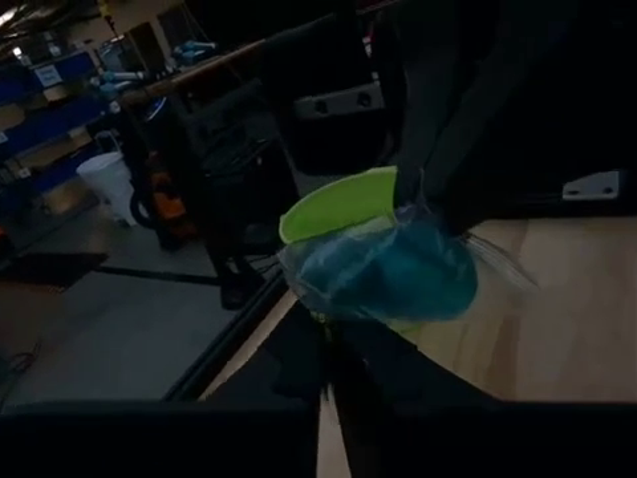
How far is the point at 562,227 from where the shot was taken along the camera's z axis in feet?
1.551

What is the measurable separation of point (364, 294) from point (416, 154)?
0.117 ft

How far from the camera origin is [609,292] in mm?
377

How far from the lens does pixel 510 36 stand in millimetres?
109

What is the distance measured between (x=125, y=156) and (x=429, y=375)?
3693mm

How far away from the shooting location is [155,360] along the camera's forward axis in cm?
194.0

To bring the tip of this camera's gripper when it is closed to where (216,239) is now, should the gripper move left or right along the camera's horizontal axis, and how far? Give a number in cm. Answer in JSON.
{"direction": "left", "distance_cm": 50.7}

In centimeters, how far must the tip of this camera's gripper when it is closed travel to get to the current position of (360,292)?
2.2

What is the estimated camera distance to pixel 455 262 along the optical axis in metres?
0.095

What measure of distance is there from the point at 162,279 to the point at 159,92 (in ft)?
5.132

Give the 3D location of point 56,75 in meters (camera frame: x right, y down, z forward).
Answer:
(-2.928, -1.831, 4.609)

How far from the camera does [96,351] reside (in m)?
2.157

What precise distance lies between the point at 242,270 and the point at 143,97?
2.006 meters

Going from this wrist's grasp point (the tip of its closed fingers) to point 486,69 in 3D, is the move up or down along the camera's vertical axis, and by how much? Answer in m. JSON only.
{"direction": "up", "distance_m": 0.062}

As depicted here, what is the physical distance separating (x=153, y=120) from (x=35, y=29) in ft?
13.144

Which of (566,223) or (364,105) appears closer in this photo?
(364,105)

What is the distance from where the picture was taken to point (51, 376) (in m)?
2.078

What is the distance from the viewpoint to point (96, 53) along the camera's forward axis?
484.8 centimetres

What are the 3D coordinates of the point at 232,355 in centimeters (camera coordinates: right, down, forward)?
(-9.3, 12.6, 46.0)

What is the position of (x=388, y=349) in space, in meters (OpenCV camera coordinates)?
(0.012, 0.019, 0.076)

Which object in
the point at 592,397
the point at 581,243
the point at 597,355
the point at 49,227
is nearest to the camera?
the point at 592,397

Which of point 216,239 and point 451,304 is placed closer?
point 451,304

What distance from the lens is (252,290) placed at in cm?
220.5

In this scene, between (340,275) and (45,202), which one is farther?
(45,202)

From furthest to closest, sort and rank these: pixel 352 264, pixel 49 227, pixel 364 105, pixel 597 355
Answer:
pixel 49 227 → pixel 597 355 → pixel 364 105 → pixel 352 264

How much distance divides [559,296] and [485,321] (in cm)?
6.8

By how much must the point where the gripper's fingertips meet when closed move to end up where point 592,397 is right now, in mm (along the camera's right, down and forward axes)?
(184, 89, 193)
